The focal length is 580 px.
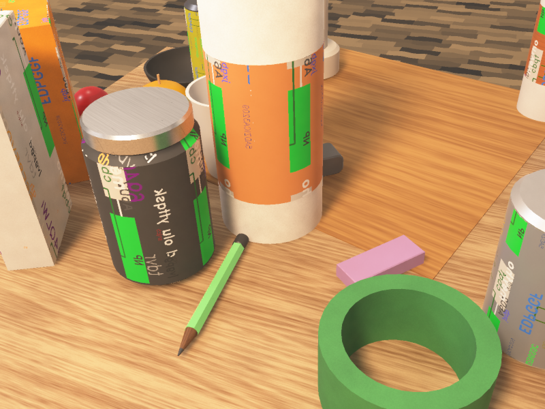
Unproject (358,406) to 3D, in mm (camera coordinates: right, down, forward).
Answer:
(46, 107, 308)

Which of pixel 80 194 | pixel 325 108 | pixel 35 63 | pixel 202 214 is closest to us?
pixel 202 214

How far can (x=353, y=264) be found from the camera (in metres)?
0.433

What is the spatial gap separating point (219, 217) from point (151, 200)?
12.5 cm

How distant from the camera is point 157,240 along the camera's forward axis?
41.2 centimetres

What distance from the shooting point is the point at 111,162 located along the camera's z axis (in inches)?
14.82

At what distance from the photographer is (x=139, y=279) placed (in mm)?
436

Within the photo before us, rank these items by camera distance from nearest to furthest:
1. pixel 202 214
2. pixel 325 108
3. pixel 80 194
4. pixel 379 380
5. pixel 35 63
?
pixel 379 380, pixel 202 214, pixel 35 63, pixel 80 194, pixel 325 108

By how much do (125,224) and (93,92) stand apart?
0.274 metres

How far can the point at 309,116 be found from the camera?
0.423 m

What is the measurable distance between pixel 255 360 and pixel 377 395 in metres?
0.104

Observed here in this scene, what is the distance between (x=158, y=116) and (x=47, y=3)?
0.727ft

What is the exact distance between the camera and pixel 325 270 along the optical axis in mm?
451

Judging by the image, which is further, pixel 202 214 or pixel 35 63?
pixel 35 63

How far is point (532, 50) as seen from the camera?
600mm

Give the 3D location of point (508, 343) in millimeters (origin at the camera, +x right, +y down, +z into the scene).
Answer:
(150, 88, 369)

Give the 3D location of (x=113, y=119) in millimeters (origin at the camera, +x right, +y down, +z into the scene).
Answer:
(-106, -56, 385)

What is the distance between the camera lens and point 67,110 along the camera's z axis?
0.522 m

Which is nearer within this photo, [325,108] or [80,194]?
[80,194]

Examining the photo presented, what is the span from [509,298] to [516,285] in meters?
0.013

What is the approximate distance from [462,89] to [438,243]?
0.293 metres

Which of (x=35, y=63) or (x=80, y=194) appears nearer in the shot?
(x=35, y=63)

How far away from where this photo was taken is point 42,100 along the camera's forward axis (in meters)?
0.509
